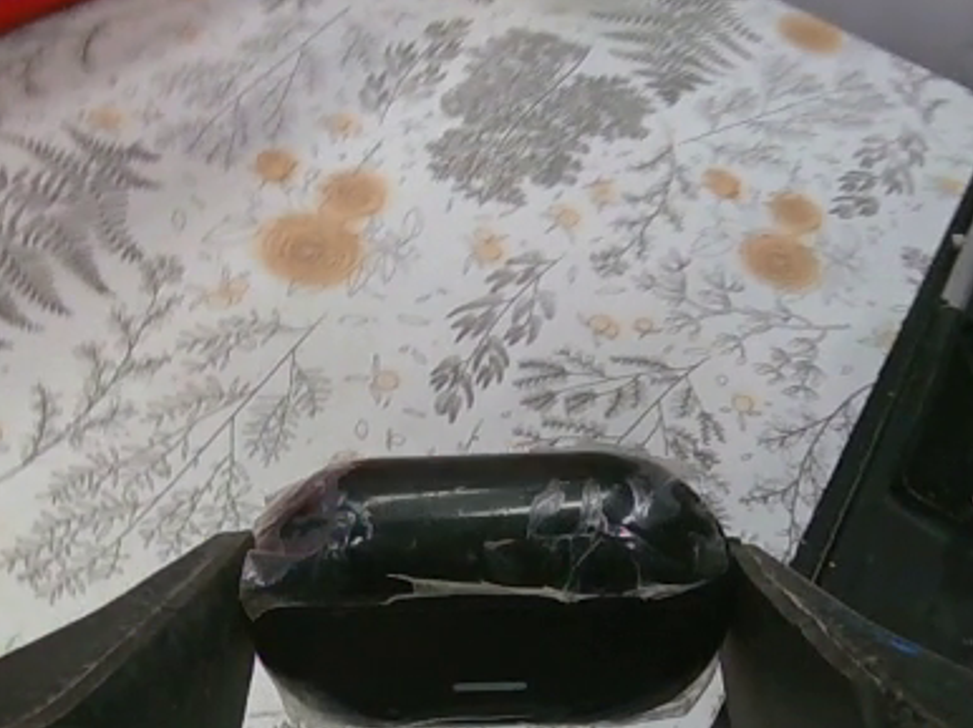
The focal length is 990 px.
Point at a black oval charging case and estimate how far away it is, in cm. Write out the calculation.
Location: (545, 588)
Edge pixels: (243, 588), (727, 588)
Apparent size = 727 - 243 = 484 px
Real size ≈ 6.3 cm
Depth = focal length · real size / apparent size = 990 · 6.3 / 484 = 12.9 cm
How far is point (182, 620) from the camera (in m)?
0.112
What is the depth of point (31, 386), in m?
0.359
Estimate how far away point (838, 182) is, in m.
0.519
